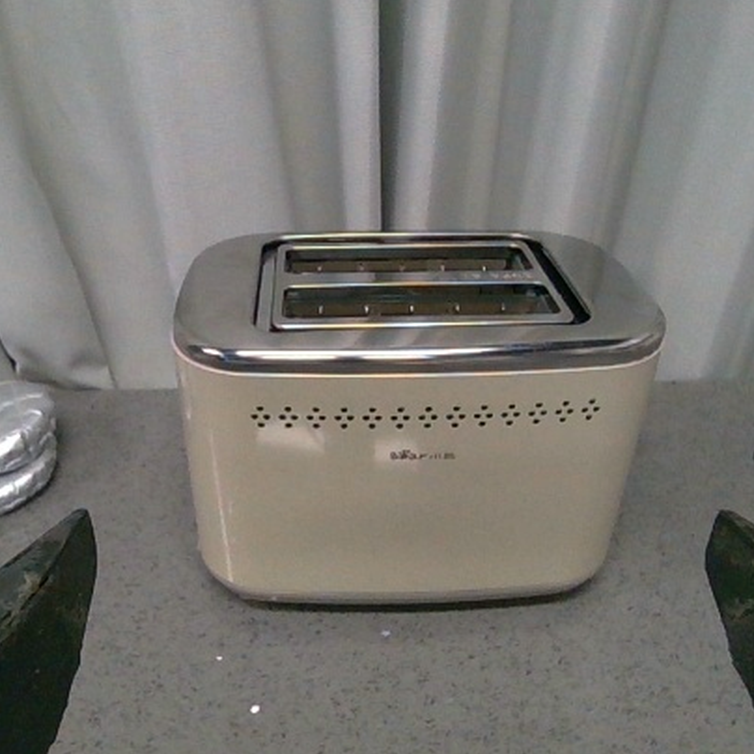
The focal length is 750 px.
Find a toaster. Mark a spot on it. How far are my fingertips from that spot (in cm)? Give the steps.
Where the fingertips would meet: pixel (384, 530), depth ≈ 10.0 cm
Toaster: pixel (413, 405), depth ≈ 35.0 cm
Forward = object depth - fingertip depth = 35.0 - 10.0 = 25.0 cm
Right of the fingertips ≈ 3.3 cm
Down from the fingertips ≈ -0.2 cm
Distance = √(forward² + right² + down²) = √(25.0² + 3.3² + (-0.2)²) = 25.2 cm
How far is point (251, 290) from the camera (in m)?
0.39
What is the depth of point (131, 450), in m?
0.57
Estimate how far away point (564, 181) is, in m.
0.56
